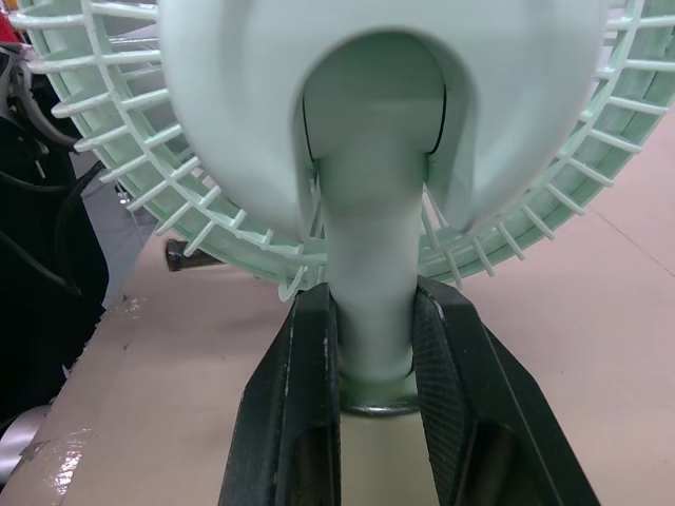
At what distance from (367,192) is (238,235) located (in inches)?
1.74

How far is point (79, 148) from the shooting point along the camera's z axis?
0.088 m

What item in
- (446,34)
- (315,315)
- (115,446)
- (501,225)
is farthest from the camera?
(115,446)

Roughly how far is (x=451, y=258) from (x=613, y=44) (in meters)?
0.057

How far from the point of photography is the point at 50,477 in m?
0.182

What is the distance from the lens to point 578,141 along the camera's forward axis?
9.3 cm

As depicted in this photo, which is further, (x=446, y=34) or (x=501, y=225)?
(x=501, y=225)

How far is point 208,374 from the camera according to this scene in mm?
222

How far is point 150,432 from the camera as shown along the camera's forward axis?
0.196m

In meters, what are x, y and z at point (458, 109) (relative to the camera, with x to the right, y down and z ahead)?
(0.017, -0.021, 0.058)

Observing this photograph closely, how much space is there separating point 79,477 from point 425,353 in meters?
0.186

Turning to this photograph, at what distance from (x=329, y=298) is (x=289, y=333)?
0.013 meters

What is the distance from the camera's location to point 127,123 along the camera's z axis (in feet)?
0.287

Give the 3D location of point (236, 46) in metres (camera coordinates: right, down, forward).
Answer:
(-0.013, -0.027, 0.053)

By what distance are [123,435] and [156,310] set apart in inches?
3.52

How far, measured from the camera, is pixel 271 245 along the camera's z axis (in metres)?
0.104

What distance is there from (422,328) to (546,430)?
27mm

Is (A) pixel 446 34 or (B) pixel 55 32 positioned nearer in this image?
(A) pixel 446 34

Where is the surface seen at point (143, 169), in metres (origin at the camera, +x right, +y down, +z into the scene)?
(-0.044, -0.020, 0.093)

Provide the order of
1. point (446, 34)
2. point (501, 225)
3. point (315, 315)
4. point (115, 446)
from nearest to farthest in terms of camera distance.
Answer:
point (446, 34) < point (315, 315) < point (501, 225) < point (115, 446)

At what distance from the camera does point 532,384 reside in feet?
0.208

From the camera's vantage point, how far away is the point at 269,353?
6.9 centimetres

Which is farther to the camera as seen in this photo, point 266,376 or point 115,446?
point 115,446
